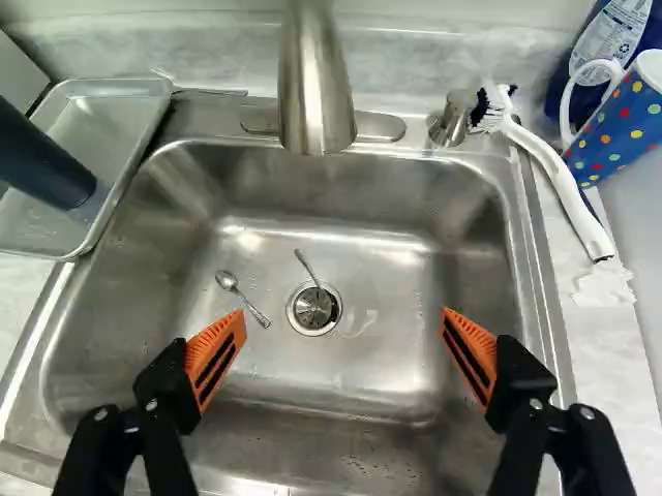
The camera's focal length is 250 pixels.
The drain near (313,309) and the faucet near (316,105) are 41 cm apart.
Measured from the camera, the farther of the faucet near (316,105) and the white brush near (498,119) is the white brush.
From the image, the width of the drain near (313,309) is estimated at 11 cm.
